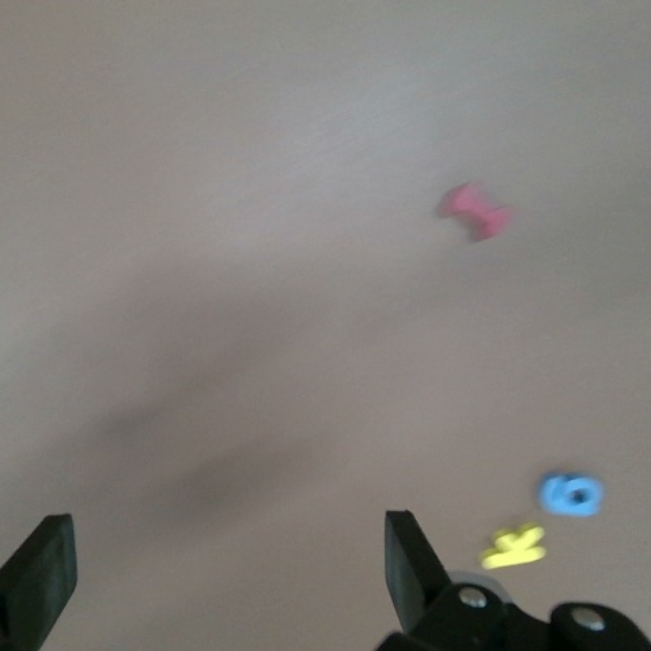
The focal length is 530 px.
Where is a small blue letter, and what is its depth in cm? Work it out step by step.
Position in the image: (572, 495)
Edge pixels: (538, 494), (602, 494)
Apparent span = 602 − 538 = 64 px
Physical span ≈ 3.6 cm
Distance = focal length × physical span / apparent span = 530 × 3.6 / 64 = 29.8 cm
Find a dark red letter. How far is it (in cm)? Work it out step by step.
Position in the image: (476, 211)
Edge pixels: (451, 192), (502, 230)
Apparent span = √((502 − 451)² + (230 − 192)²) = 64 px
Physical span ≈ 3.6 cm
Distance = focal length × physical span / apparent span = 530 × 3.6 / 64 = 29.8 cm
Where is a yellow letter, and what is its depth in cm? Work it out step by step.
Position in the image: (515, 545)
Edge pixels: (480, 555), (542, 539)
Apparent span = √((542 − 480)² + (555 − 539)²) = 64 px
Physical span ≈ 4.0 cm
Distance = focal length × physical span / apparent span = 530 × 4.0 / 64 = 33.1 cm
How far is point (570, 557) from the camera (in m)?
0.329
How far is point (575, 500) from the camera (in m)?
0.321
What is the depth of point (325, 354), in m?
0.306
